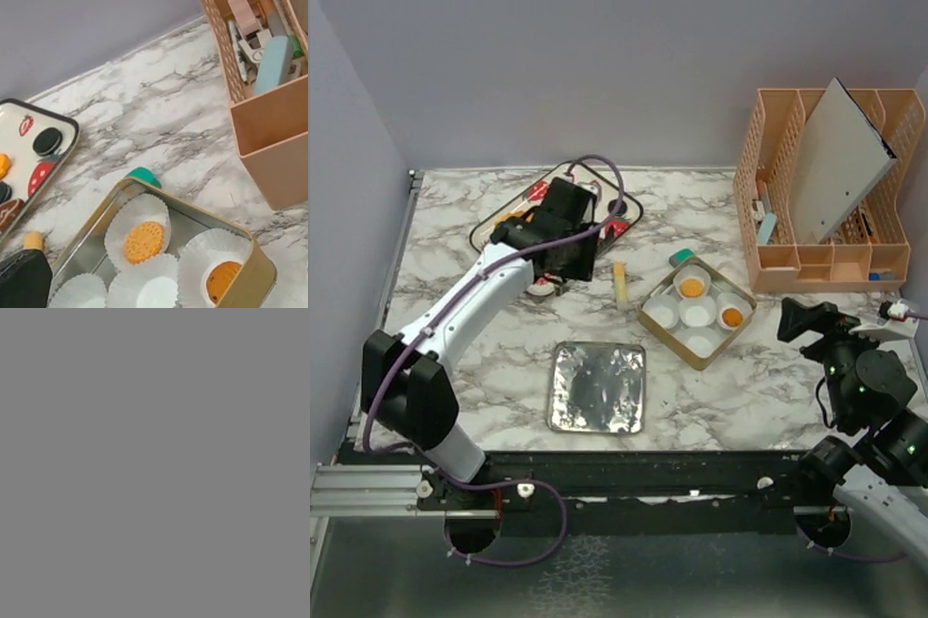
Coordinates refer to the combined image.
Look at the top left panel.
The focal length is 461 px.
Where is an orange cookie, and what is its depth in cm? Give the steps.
Pixel: (144, 242)
Edge pixels: (124, 251), (164, 231)
Size in pixels = sqrt((164 - 124)^2 + (251 - 231)^2) = 45 px
Physical size ≈ 4.8 cm
Distance = focal length * physical size / size in pixels = 461 * 4.8 / 45 = 49.2 cm
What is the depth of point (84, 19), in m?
0.677
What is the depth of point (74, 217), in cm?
56.6
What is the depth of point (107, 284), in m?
0.477
